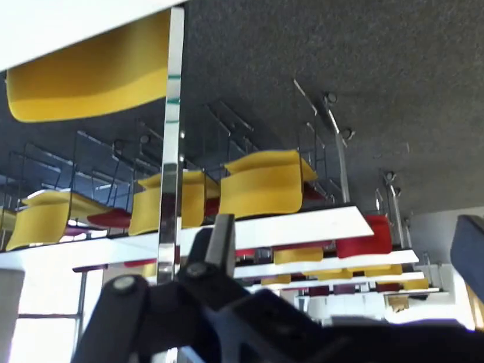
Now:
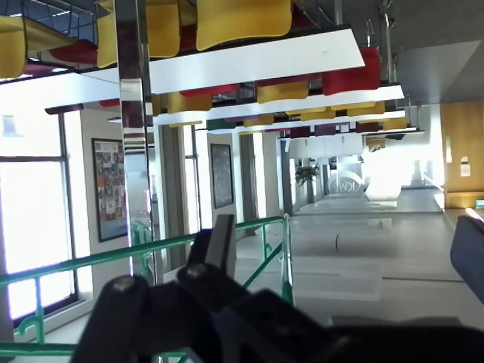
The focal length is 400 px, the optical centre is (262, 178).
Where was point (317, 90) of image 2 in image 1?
[331, 253]
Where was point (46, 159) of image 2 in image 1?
[62, 316]
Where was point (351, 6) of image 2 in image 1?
[358, 178]
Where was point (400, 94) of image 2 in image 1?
[414, 258]
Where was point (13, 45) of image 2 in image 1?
[57, 215]
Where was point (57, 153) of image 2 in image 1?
[74, 311]
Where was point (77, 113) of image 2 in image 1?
[100, 272]
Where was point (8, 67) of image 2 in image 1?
[50, 233]
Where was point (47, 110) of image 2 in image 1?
[74, 269]
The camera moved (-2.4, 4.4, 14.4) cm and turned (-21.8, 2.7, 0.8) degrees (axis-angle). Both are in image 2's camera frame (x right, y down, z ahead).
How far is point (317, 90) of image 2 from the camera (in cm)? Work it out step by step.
Same point in image 1: (331, 253)
Lens distortion: small
Corrected for the turn = (331, 253) rotated by (21.8, -2.7, -0.8) degrees = (312, 98)
Disparity in y = 98 − 90 = 8 px, too small to triangulate
Depth by eye ≈ 357.8 cm
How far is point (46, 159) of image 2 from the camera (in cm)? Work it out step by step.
Same point in image 1: (62, 316)
Lens distortion: small
Corrected for the turn = (62, 316) rotated by (21.8, -2.7, -0.8) degrees = (51, 163)
Disparity in x = 51 − 46 = 5 px, too small to triangulate
Depth by eye ≈ 432.3 cm
